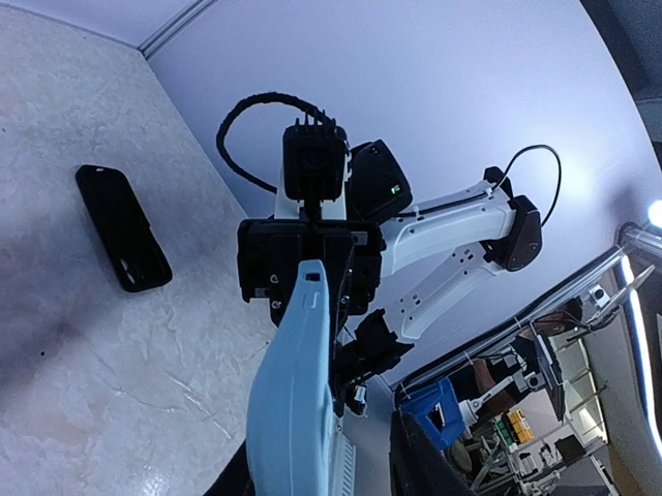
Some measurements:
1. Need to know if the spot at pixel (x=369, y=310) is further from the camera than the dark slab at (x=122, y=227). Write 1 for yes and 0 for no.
1
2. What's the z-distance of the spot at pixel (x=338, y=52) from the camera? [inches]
The camera is 26.9 in from the spot at pixel (x=338, y=52).
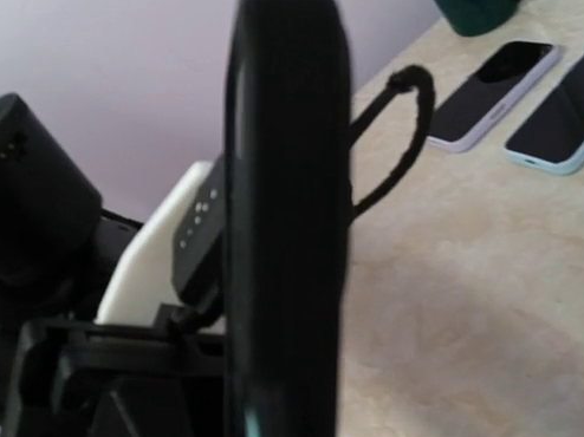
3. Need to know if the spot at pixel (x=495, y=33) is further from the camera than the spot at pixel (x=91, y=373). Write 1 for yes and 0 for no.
1
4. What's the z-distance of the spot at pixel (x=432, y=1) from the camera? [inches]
The camera is 30.9 in from the spot at pixel (x=432, y=1).
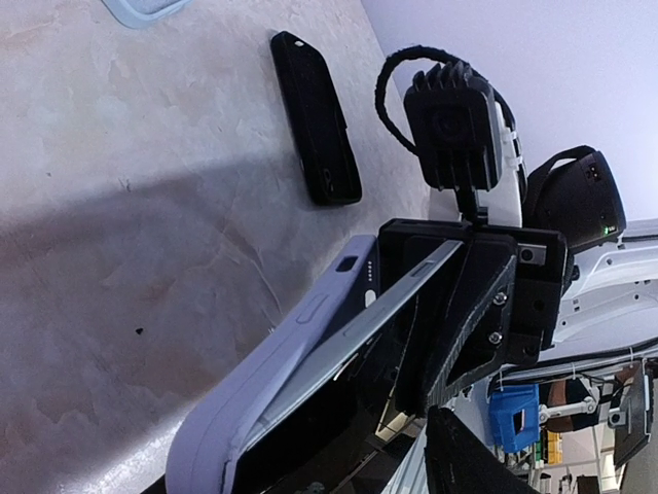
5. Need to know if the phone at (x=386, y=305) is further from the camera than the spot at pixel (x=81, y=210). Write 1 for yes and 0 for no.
0
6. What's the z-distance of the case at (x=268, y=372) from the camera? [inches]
The camera is 2.5 in from the case at (x=268, y=372).
